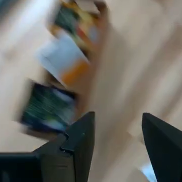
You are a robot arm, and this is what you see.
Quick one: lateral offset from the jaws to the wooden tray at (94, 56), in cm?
Left by 3.4 cm.

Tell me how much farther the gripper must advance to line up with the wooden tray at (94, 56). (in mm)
223 mm.

